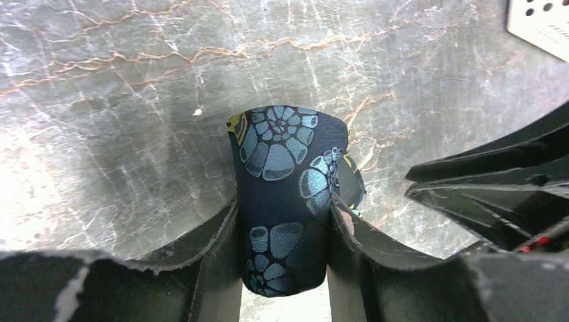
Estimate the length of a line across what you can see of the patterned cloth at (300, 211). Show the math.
Real size: about 7.0 cm
Edges: (290, 106), (308, 289)
Size in pixels = sqrt((308 - 290)^2 + (289 - 106)^2) = 184 px
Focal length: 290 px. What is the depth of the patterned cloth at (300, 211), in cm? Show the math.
Depth = focal length * real size / size in pixels = 290 * 7.0 / 184 = 11.0 cm
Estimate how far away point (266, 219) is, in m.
0.107
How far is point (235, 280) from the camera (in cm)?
10.0
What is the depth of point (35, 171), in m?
0.116
